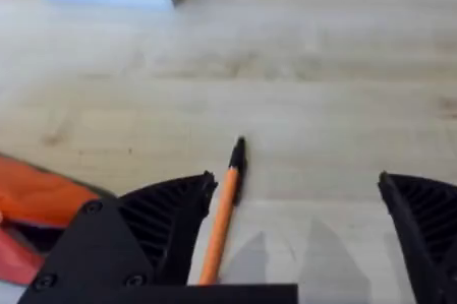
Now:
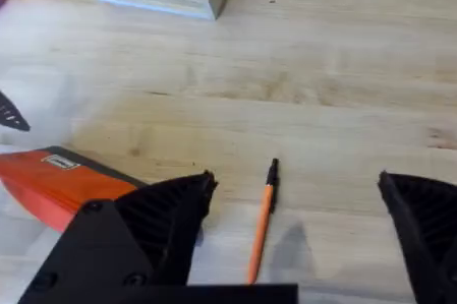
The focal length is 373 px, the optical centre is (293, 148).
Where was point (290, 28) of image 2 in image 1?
[260, 12]
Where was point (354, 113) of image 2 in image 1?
[341, 87]
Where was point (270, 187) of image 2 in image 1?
[234, 171]
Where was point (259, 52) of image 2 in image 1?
[223, 33]
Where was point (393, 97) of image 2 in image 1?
[386, 69]
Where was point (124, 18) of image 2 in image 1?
[68, 9]
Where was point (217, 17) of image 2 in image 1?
[176, 5]
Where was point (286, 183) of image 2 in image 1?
[256, 167]
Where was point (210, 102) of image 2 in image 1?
[159, 83]
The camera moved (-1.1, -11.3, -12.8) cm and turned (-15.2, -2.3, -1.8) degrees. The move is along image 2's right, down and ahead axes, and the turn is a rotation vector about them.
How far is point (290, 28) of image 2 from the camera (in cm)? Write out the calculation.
Match in image 1: (260, 12)
Lens distortion: small
Without the rotation = (260, 12) rotated by (15.2, 2.3, 1.8) degrees = (278, -116)
Shift in y = -116 − 28 = -144 px
Pixels from centre = -116 − 148 = -264 px
Depth = (focal length × move down − pixels from centre × move ahead) / shift = (373 × (-11.3) − (-264) × (-12.8)) / (-144) = (-4214.9 − 3379.2) / (-144) = -7594.1 / (-144) = 52.7 cm
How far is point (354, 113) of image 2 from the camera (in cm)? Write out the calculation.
Match in image 1: (341, 87)
Lens distortion: small
Without the rotation = (341, 87) rotated by (15.2, 2.3, 1.8) degrees = (365, -21)
Shift in y = -21 − 113 = -134 px
Pixels from centre = -21 − 148 = -169 px
Depth = (focal length × move down − pixels from centre × move ahead) / shift = (373 × (-11.3) − (-169) × (-12.8)) / (-134) = (-4214.9 − 2163.2) / (-134) = -6378.1 / (-134) = 47.6 cm
